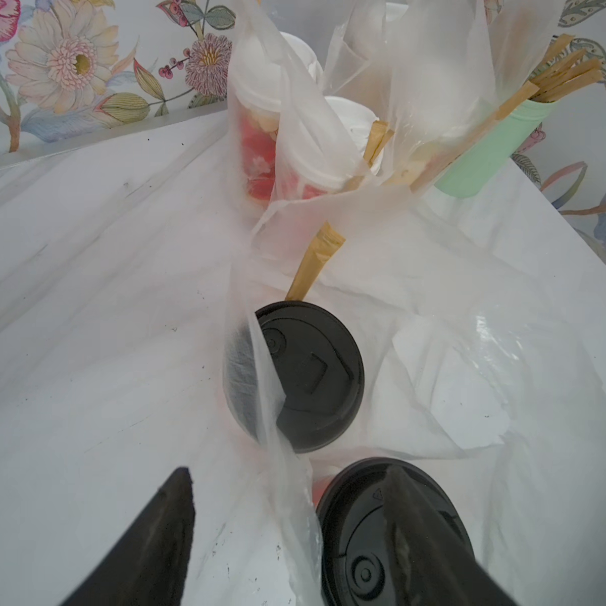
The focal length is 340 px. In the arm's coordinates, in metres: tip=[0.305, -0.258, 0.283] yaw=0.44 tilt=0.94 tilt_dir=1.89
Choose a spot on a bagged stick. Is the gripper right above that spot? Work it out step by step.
Bagged stick: at (316, 262)
Spot straight below the gripper: (244, 477)
Error right in the picture: about 0.026 m
Error up in the picture: about 0.106 m
Picture right, in the arm's axes = (cos(yaw), sin(yaw)) = (cos(0.44), sin(0.44)) = (0.905, 0.426)
Picture up, in the arm's axes = (-sin(yaw), cos(yaw)) = (-0.426, 0.905)
Move = error right * picture right + error up * picture up = 0.026 * (0.905, 0.426) + 0.106 * (-0.426, 0.905) = (-0.022, 0.107) m
Target = tip + move = (0.305, -0.258) + (-0.022, 0.107) = (0.283, -0.151) m
Distance to move = sqrt((-0.022)^2 + 0.107^2) = 0.109 m
Lined up (within 0.02 m)? 0.109 >= 0.02, so no
